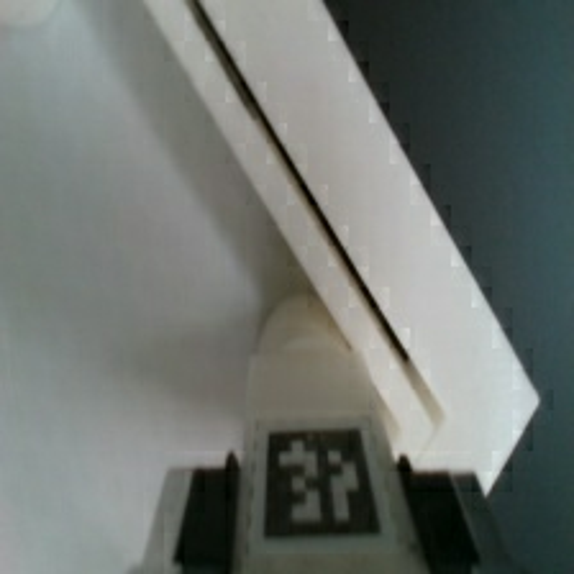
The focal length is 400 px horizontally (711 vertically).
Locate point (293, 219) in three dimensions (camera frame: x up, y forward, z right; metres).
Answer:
(0.009, 0.106, 0.001)

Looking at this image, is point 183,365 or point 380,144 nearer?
point 380,144

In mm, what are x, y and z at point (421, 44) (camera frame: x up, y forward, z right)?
(43, 130, 42)

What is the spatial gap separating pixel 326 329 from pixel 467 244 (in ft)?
0.183

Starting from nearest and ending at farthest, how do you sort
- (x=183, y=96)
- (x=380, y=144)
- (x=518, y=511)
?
(x=380, y=144)
(x=183, y=96)
(x=518, y=511)

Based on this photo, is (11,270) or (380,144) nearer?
(380,144)

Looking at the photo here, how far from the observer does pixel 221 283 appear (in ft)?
0.440

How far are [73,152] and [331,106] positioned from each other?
8.1cm

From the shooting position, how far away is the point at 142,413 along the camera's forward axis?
0.139 metres

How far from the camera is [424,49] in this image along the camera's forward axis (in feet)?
0.427

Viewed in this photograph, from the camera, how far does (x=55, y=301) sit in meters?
0.132

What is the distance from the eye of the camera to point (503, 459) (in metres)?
0.119

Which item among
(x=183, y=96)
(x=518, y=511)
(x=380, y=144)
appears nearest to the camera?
(x=380, y=144)

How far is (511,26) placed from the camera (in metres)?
0.130

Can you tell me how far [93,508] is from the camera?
143 millimetres

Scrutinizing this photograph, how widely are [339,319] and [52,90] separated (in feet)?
0.310

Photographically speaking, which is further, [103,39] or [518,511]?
[518,511]

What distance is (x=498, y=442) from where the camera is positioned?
0.118 m

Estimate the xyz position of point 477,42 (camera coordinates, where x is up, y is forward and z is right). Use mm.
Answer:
(43, 131, 60)

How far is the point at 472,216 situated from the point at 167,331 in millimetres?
105

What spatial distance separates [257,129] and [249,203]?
0.030 metres

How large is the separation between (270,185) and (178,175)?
0.128ft

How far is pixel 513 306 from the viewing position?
143 mm
